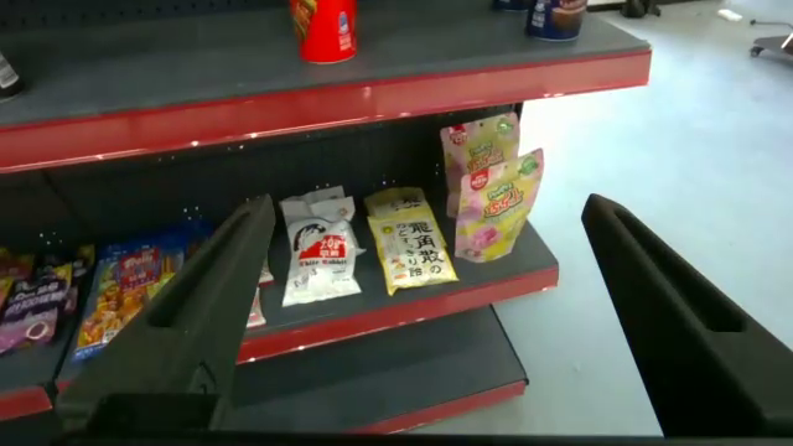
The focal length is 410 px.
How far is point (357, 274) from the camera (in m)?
0.771
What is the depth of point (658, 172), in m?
2.039
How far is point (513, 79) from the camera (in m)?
0.456
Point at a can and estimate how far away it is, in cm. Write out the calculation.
Location: (335, 20)
Edge pixels: (295, 31), (354, 31)
Apparent size = 354 - 295 = 59 px
True size: about 6.3 cm
Distance = focal length * true size / apparent size = 410 * 6.3 / 59 = 43.8 cm
